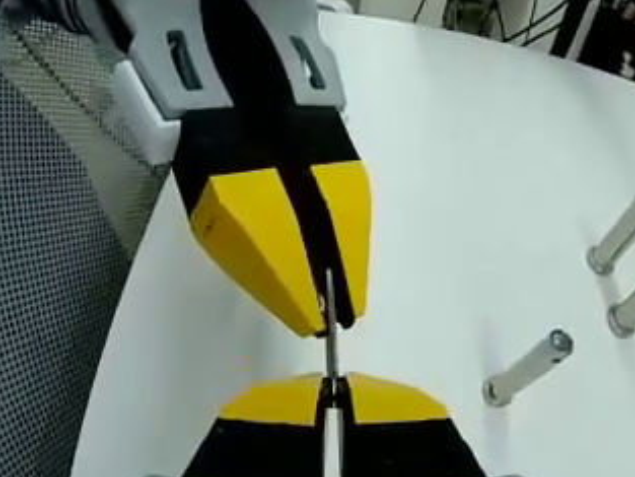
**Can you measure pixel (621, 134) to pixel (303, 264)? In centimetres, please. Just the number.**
46.0

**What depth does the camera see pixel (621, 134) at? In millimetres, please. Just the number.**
386

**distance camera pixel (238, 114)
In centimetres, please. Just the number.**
11.4

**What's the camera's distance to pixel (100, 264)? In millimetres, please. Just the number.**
254

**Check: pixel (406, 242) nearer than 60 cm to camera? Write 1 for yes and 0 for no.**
1

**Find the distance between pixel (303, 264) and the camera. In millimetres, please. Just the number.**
107

